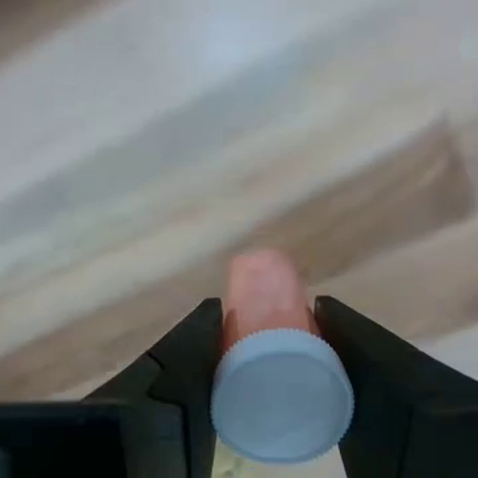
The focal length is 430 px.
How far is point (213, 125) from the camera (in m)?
0.166
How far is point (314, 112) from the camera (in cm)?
16.1
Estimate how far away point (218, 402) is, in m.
0.074
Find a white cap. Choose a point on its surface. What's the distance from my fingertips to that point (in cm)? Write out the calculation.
Where the fingertips would meet: pixel (266, 318), depth ≈ 11.0 cm
White cap: pixel (283, 391), depth ≈ 7.4 cm
Ahead = object depth - fingertip depth = 7.4 - 11.0 = -3.6 cm
Right of the fingertips ≈ 0.0 cm
Down from the fingertips ≈ 0.6 cm
Straight-line distance = sqrt(ahead^2 + right^2 + down^2) = sqrt((-3.6)^2 + 0.0^2 + 0.6^2) = 3.6 cm
